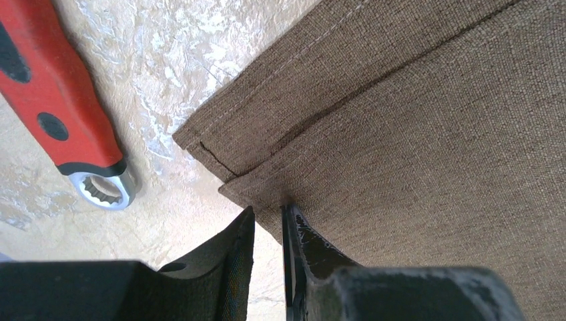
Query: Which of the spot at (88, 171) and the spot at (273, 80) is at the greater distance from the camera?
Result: spot at (88, 171)
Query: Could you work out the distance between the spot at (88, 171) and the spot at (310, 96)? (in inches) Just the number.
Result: 4.5
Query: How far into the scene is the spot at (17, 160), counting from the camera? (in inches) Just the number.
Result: 6.3
